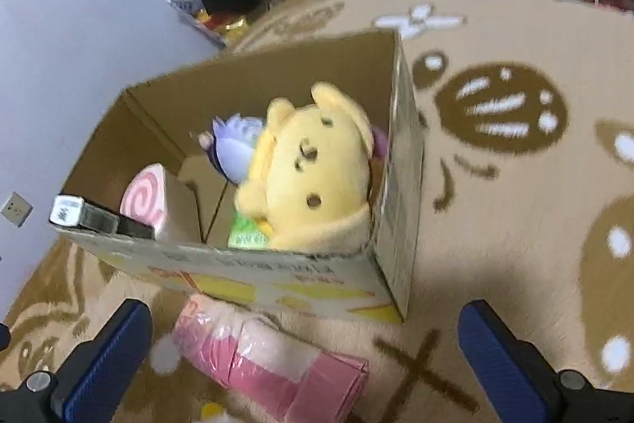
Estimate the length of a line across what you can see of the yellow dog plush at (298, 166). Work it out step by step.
Real span: about 6.3 cm
Edge pixels: (250, 165), (369, 169)
Apparent span = sqrt((369 - 250)^2 + (169 - 165)^2) = 119 px
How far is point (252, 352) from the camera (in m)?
0.211
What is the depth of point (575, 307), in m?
0.169
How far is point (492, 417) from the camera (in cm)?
15.7
